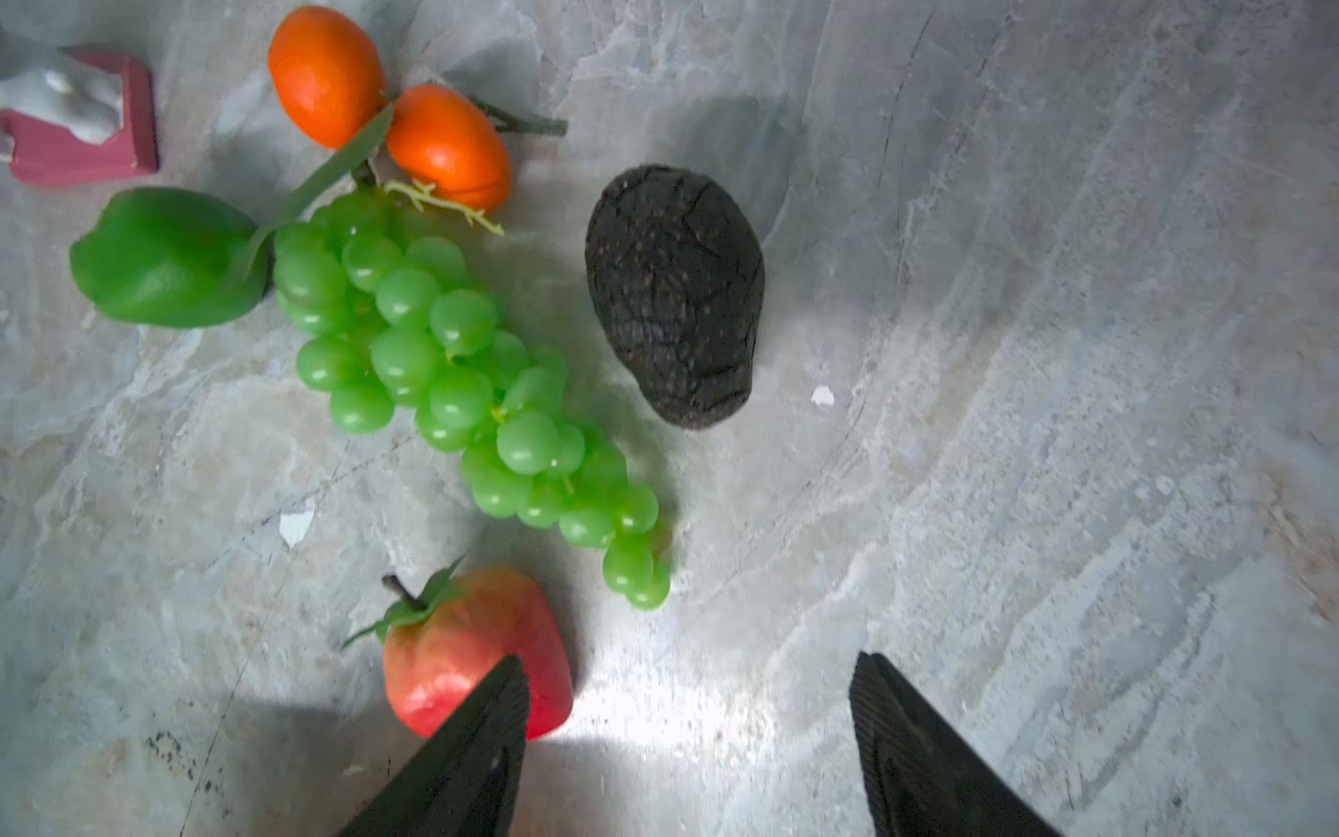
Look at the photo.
The span of the dark avocado at (x=674, y=293) from edge to edge is fifty-five millimetres.
The z-distance from the camera to the strawberry at (x=471, y=644) is one hundred fifty-nine millimetres.
The z-distance from the camera to the dark avocado at (x=674, y=293) is one hundred thirty-five millimetres.
